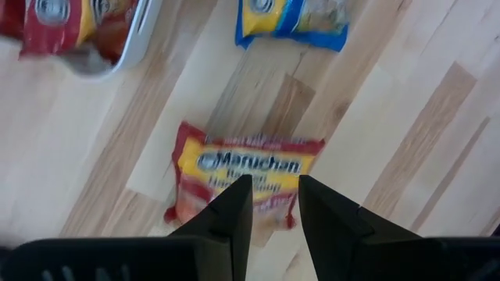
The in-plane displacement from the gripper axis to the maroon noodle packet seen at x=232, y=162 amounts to 3 cm left and 4 cm down.
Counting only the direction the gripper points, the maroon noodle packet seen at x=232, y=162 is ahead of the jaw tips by 11 cm.
